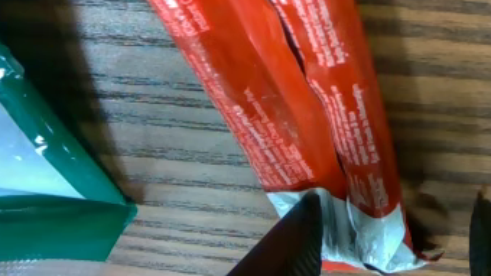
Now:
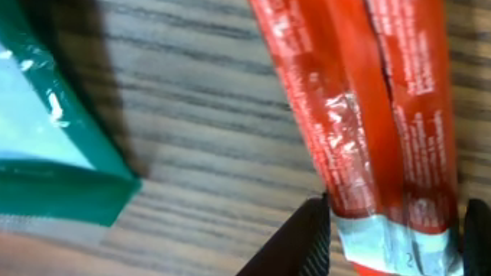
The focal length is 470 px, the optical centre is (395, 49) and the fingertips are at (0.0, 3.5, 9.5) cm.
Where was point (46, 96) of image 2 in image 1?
[19, 113]
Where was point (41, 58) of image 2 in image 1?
[5, 65]
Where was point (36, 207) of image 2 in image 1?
[18, 250]
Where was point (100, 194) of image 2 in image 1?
[89, 227]
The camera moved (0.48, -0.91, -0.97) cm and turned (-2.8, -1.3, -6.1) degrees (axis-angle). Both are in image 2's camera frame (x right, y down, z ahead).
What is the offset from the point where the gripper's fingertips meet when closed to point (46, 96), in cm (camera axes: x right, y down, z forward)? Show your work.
In image 1: (19, 113)
Lens distortion: small
Corrected for the turn = (19, 113) rotated by (2.8, 1.3, 6.1) degrees = (34, 50)
Parallax in y = 50 − 96 = -46 px
Pixels from centre = 50 − 49 = 1 px
Depth = (focal length × move down − pixels from centre × move ahead) ÷ parallax = (470 × (-0.91) − 1 × (-0.97)) ÷ (-46) = (-427.7 − (-0.97)) ÷ (-46) = -426.73 ÷ (-46) = 9.3 cm
Right of the camera = (x − centre x) × depth ÷ focal length = (46 − 395) × 9.3 ÷ 470 = -6.9 cm
Down from the camera = (y − centre y) × depth ÷ focal length = (96 − 49) × 9.3 ÷ 470 = 0.9 cm
Offset = (right, down, depth) − fingertips = (-6.9, 0.9, 9.3) − (0.0, 3.5, 9.5) = (-6.9, -2.6, -0.2) cm
Would the fingertips close on that exact spot? no
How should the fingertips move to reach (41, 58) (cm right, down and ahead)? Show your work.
In image 1: (5, 65)
Lens distortion: small
Corrected for the turn = (5, 65) rotated by (2.8, 1.3, 6.1) degrees = (24, 2)
Parallax in y = 2 − 58 = -56 px
Pixels from centre = 2 − 49 = -47 px
Depth = (focal length × move down − pixels from centre × move ahead) ÷ parallax = (470 × (-0.91) − (-47) × (-0.97)) ÷ (-56) = (-427.7 − 45.59) ÷ (-56) = -473.29 ÷ (-56) = 8.5 cm
Right of the camera = (x − centre x) × depth ÷ focal length = (41 − 395) × 8.5 ÷ 470 = -6.4 cm
Down from the camera = (y − centre y) × depth ÷ focal length = (58 − 49) × 8.5 ÷ 470 = 0.2 cm
Offset = (right, down, depth) − fingertips = (-6.4, 0.2, 8.5) − (0.0, 3.5, 9.5) = (-6.4, -3.3, -1.0) cm
Would the fingertips close on that exact spot? no
